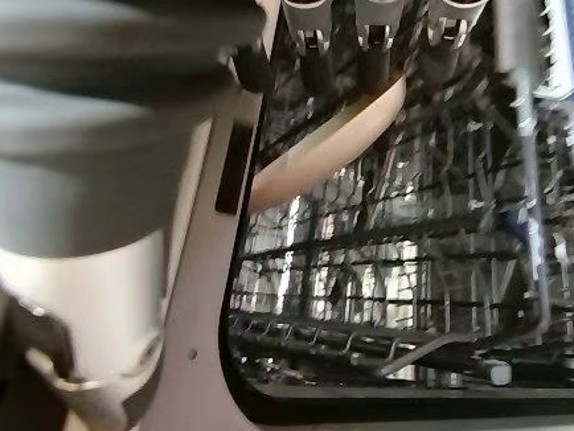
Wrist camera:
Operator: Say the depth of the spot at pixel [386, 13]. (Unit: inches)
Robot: 5.3 inches
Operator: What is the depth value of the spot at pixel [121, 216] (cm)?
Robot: 6.2 centimeters
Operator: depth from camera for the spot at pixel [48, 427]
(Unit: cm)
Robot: 8.9 centimeters
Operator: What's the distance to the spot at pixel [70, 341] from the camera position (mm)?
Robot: 72 millimeters
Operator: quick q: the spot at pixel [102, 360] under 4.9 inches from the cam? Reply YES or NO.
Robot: YES
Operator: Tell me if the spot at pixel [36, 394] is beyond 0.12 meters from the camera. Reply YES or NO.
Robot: NO
